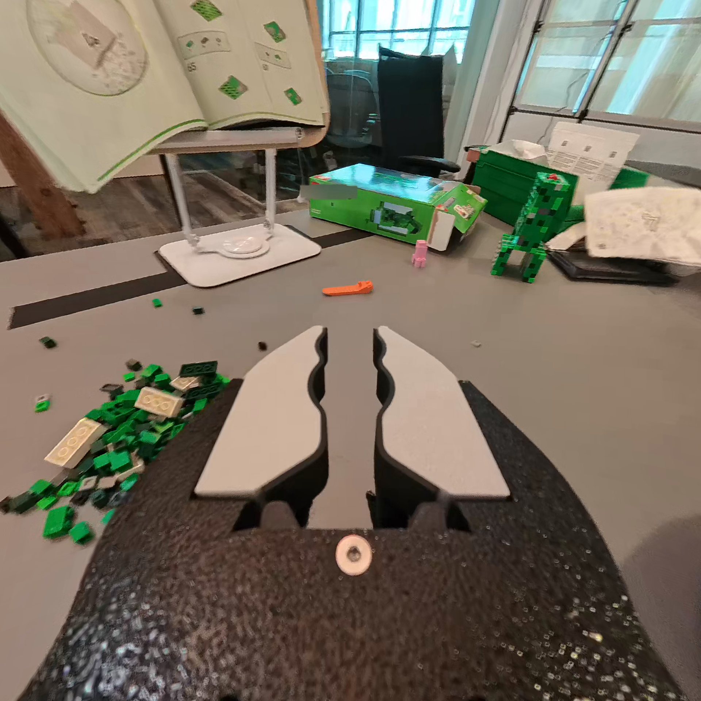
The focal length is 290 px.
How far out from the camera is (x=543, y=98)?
335.3 cm

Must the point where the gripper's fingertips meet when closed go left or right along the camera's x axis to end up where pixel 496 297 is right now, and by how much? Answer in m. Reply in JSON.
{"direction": "right", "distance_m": 0.223}

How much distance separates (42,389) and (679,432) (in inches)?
23.67

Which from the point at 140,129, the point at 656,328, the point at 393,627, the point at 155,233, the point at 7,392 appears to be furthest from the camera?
the point at 155,233

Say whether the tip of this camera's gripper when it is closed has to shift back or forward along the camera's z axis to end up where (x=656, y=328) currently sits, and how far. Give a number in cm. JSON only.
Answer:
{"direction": "forward", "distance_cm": 27.3}

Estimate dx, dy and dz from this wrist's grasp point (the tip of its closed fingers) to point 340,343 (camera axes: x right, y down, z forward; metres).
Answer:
(-0.012, 0.001, 0.201)

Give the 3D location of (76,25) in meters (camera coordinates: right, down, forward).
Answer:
(-0.239, -0.283, 0.257)

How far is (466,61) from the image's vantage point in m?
3.42

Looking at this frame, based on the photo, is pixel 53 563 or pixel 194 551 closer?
pixel 194 551

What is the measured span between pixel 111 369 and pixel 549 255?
0.72 meters

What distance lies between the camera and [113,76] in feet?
0.90

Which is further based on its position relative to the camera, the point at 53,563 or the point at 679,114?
the point at 679,114

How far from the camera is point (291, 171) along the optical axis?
117.24 inches

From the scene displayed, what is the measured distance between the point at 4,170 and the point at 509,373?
158.86 inches

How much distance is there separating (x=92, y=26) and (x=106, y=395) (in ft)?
1.07

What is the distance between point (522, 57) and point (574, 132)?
3.93 metres

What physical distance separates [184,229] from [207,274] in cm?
9.2

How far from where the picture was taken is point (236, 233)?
0.54 meters

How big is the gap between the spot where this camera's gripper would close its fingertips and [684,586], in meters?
0.28

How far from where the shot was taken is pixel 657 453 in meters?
0.27

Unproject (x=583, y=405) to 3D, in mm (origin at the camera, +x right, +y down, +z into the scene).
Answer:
(240, 57, 303)

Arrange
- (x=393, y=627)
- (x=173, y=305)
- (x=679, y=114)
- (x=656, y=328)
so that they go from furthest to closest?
(x=679, y=114), (x=656, y=328), (x=173, y=305), (x=393, y=627)

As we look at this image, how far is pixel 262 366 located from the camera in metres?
0.10

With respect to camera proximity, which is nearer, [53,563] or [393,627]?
[393,627]

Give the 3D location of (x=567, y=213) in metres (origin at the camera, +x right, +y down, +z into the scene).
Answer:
(0.423, -0.268, 0.573)

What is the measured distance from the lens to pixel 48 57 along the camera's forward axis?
0.850ft

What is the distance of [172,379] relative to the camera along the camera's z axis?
0.940 feet
